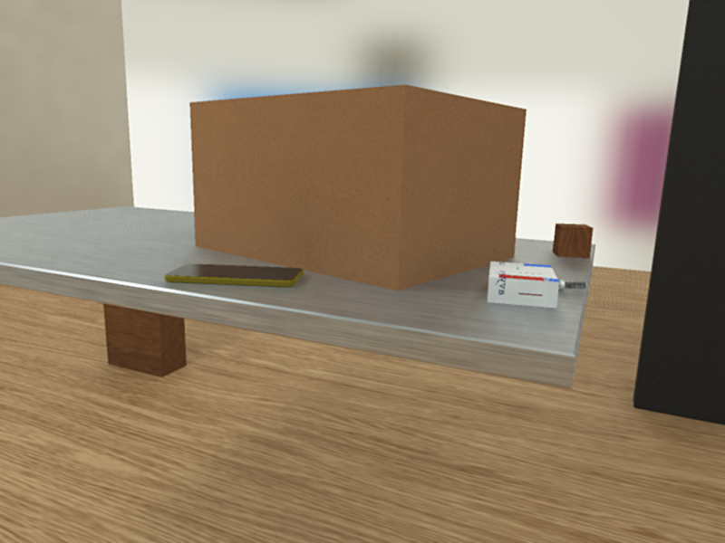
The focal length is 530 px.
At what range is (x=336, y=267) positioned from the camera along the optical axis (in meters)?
0.65

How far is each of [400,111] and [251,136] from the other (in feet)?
0.82

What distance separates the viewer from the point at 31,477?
1480 mm

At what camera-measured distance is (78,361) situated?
229.9cm

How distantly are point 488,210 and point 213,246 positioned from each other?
0.41 meters

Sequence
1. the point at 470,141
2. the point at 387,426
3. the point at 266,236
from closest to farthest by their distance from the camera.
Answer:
1. the point at 470,141
2. the point at 266,236
3. the point at 387,426

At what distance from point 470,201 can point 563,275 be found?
156mm

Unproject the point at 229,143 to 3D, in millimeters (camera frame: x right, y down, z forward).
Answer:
(-187, -181, 755)

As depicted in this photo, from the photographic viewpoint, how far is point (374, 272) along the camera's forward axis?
2.021 feet

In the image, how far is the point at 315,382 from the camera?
214.8cm

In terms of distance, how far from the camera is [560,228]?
2.725 feet

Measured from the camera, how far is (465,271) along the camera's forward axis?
711 mm

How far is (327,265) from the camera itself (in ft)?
2.18

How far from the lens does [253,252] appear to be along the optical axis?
756mm

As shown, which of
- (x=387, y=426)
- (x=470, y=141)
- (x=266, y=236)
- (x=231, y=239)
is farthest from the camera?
(x=387, y=426)

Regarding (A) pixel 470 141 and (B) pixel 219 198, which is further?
(B) pixel 219 198

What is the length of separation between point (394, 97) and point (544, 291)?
25.4 centimetres

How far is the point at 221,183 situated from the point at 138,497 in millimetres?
1030

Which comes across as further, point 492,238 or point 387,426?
point 387,426

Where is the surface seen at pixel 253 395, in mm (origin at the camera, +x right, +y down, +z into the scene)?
(-413, 467, 2021)

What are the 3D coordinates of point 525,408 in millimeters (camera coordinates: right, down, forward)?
(598, 505, 1966)

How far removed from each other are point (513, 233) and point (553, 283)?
281 millimetres
